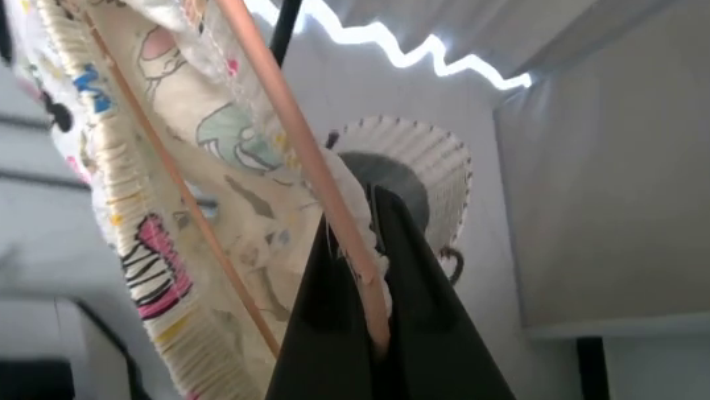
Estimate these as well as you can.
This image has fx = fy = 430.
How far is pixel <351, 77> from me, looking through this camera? 140.8 centimetres
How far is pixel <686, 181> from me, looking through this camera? 103.1 centimetres
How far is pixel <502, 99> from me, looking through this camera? 160.0 centimetres
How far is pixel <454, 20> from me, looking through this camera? 129.2 centimetres
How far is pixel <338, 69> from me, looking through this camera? 139.4 centimetres
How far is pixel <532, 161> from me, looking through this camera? 145.0 centimetres
